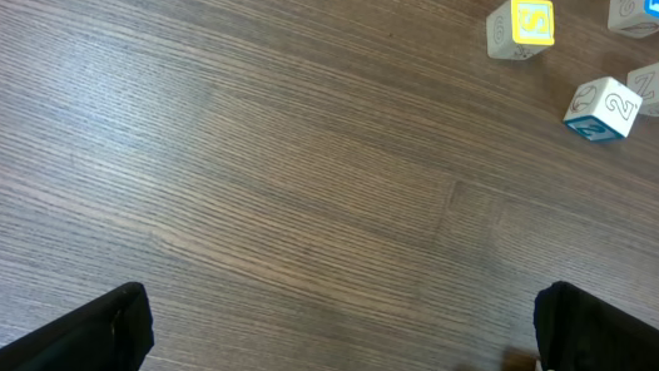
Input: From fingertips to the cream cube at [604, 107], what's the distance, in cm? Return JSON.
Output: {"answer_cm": 24.2}
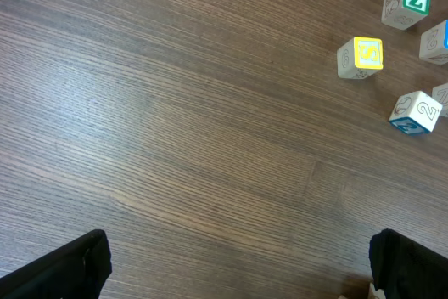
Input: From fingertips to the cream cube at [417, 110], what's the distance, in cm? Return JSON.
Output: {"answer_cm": 24.2}
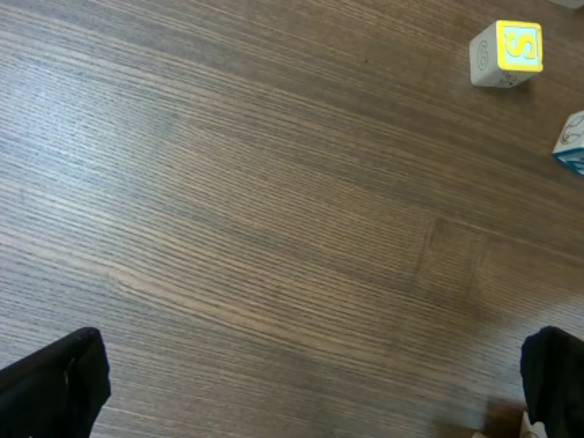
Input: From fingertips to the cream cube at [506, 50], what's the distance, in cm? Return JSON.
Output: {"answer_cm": 22.4}
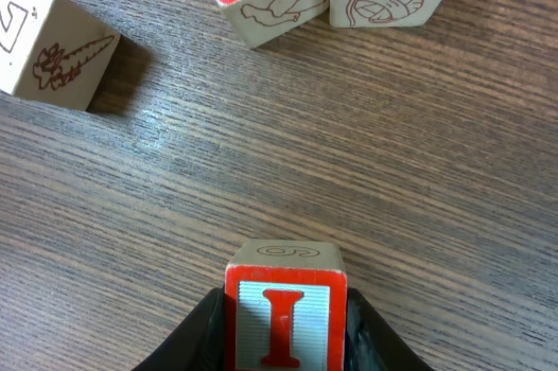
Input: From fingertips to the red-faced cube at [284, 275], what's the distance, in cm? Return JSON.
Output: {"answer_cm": 1.7}
